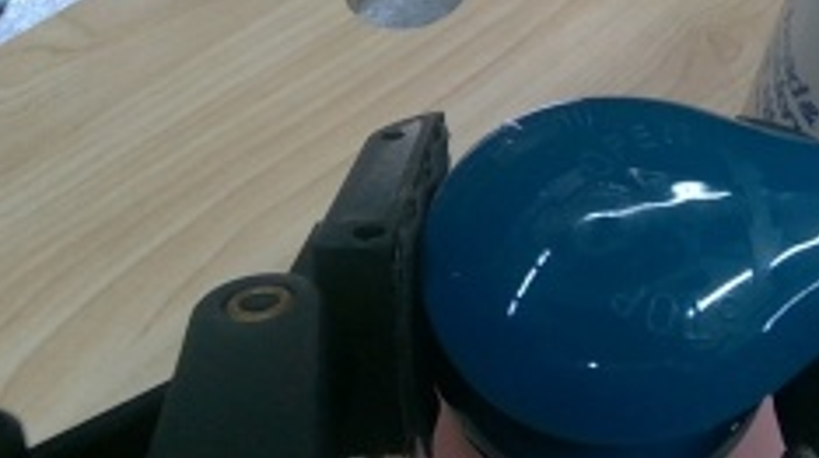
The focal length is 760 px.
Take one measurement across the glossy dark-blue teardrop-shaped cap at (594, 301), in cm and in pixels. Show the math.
Actual size ≈ 4.8 cm
Edge pixels: (455, 408), (805, 140)
Apparent size = sqrt((805 - 455)^2 + (408 - 140)^2) = 441 px
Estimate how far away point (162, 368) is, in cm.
22.3
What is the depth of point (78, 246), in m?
0.245
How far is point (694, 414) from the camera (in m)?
0.072
